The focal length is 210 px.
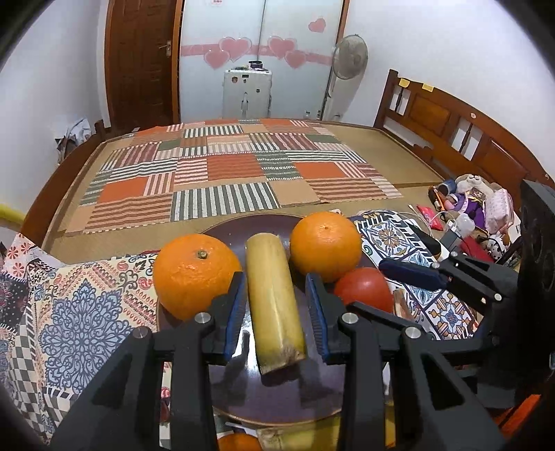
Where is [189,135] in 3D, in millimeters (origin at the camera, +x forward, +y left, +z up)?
(874, 414, 410)

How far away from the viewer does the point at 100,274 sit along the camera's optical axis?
0.169 meters

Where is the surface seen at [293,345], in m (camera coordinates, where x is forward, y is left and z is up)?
(0.113, -0.009, -0.073)

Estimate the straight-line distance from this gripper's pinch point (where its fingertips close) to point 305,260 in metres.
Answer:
0.043

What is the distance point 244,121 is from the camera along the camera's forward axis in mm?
1069

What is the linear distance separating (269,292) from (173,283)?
0.063 m

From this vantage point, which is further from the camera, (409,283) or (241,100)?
(241,100)

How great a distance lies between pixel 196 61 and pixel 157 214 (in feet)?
5.383

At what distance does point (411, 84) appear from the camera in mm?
1013

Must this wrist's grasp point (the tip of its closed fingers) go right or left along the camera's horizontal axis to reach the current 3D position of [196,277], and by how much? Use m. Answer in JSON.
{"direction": "left", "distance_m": 0.050}

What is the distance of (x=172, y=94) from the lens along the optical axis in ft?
4.685

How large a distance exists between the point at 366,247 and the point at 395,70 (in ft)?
5.369

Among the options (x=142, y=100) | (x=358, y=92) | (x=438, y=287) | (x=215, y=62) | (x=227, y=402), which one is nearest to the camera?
(x=227, y=402)

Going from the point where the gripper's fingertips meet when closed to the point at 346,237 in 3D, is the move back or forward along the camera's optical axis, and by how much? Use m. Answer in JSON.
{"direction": "forward", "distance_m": 0.037}

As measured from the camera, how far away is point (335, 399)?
0.340 ft

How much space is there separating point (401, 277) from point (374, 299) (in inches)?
1.49

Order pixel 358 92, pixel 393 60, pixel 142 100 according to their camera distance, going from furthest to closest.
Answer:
1. pixel 142 100
2. pixel 358 92
3. pixel 393 60

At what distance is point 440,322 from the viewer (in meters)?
0.167

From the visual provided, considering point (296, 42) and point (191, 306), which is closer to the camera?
point (191, 306)

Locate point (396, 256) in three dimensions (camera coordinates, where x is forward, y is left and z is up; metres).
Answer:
(0.236, -0.149, -0.041)

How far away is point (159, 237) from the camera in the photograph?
0.445 m

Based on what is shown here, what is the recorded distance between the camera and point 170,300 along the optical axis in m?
0.118

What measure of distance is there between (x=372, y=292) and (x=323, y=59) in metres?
2.256

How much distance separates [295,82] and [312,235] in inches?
81.69

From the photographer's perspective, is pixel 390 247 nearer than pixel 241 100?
Yes

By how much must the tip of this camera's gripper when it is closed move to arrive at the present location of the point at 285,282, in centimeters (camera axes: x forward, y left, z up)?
(1.8, -0.5, -0.7)

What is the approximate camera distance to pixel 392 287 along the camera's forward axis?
0.662 feet
